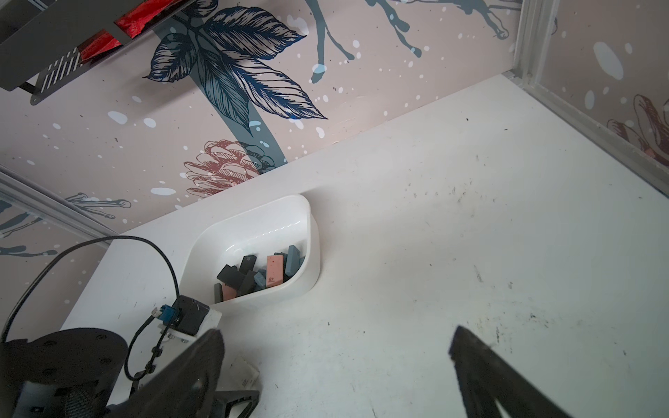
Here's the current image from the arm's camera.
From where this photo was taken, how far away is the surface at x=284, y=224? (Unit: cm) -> About 45.6cm.
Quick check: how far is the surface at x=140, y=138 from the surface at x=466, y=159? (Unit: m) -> It comes to 0.720m.
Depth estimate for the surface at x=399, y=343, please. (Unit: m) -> Estimated at 0.283m.
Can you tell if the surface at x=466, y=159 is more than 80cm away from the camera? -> no
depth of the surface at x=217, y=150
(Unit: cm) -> The surface at x=217, y=150 sits about 60.5cm away.
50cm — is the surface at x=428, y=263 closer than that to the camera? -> yes
